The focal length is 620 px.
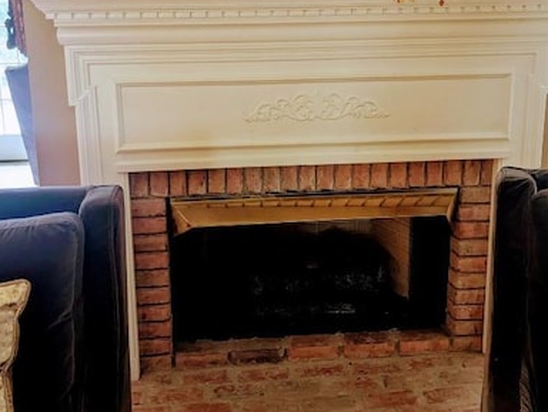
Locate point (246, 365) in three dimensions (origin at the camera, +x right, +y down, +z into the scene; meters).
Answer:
(-0.11, 0.60, 2.40)

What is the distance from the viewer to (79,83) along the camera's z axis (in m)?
1.98

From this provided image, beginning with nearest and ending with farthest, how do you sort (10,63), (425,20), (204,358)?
(425,20)
(204,358)
(10,63)

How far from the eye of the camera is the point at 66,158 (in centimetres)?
215

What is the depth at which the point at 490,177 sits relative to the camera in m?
2.31

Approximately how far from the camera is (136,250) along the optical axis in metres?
2.23

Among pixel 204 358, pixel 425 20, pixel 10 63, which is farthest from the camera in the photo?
pixel 10 63

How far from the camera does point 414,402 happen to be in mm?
2170

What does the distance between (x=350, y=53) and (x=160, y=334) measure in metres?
1.23

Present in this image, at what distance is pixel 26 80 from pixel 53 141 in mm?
790

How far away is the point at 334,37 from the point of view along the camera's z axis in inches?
79.0

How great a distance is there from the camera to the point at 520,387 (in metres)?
1.27

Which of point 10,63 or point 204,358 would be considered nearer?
point 204,358

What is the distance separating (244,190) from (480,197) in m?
0.89

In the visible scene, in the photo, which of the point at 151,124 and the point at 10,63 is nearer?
the point at 151,124

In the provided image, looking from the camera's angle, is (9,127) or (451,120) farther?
(9,127)

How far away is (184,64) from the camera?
2006 mm

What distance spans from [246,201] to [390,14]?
81 cm

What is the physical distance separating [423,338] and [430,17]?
1239 millimetres

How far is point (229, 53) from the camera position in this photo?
6.57ft

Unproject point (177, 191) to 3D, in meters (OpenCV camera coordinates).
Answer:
(-0.34, -0.05, 2.18)

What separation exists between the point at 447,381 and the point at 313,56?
1259 mm

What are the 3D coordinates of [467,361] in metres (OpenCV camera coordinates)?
(0.74, 0.59, 2.41)
